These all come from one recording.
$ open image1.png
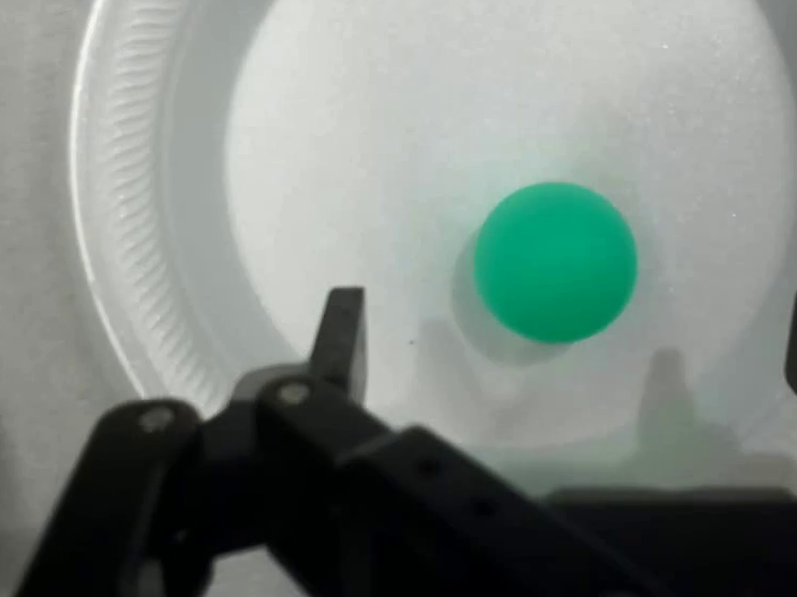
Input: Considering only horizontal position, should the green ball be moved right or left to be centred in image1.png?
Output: Left.
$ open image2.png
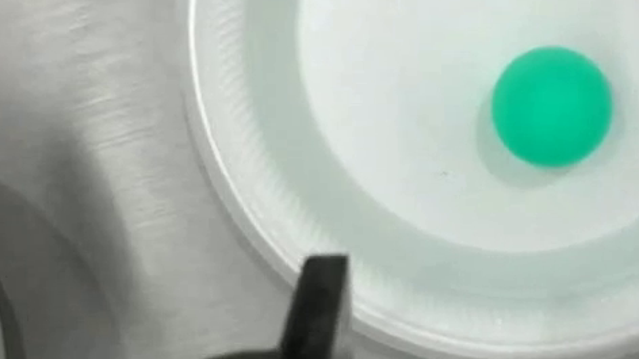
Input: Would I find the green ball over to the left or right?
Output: Right.
